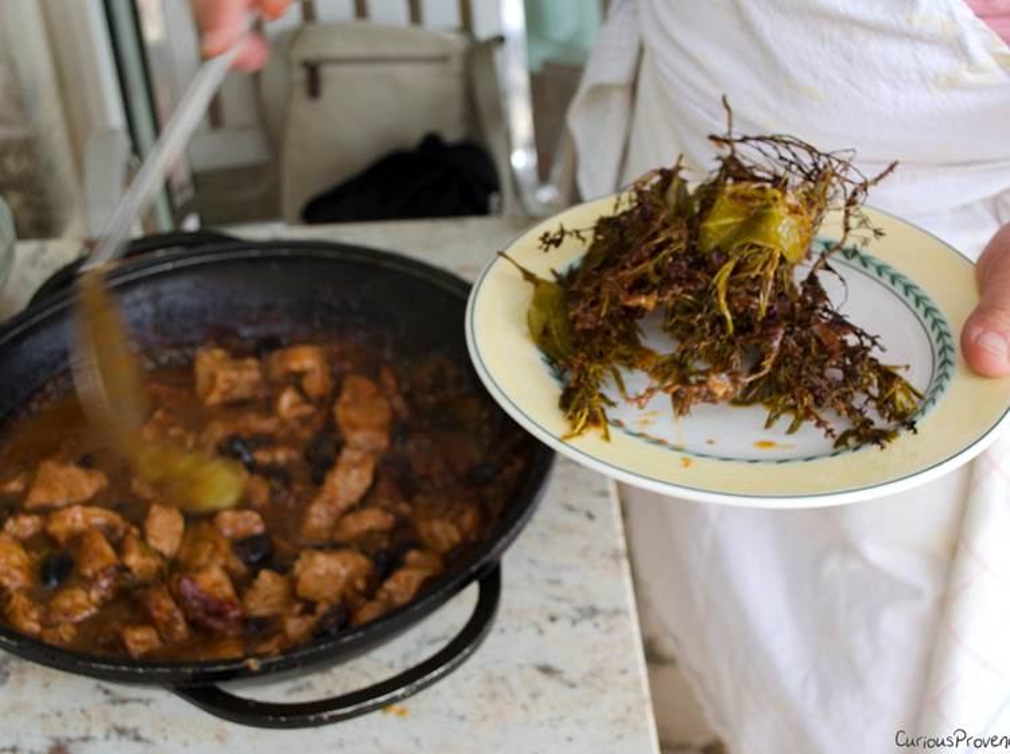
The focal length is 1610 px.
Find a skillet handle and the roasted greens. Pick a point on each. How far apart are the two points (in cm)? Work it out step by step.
Skillet handle: pixel (362, 695), depth ≈ 74.3 cm
Roasted greens: pixel (725, 296), depth ≈ 77.3 cm
Offset across the image ≈ 25.2 cm
Depth offset = 77.3 − 74.3 = 3.0 cm
Total distance = √(offset across the image² + depth offset²) = √(25.2² + 3.0²) = 25.4 cm
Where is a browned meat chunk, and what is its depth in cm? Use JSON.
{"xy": [338, 493], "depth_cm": 89.0}
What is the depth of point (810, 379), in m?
0.76
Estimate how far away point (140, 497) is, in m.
0.89
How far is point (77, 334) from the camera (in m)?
0.93
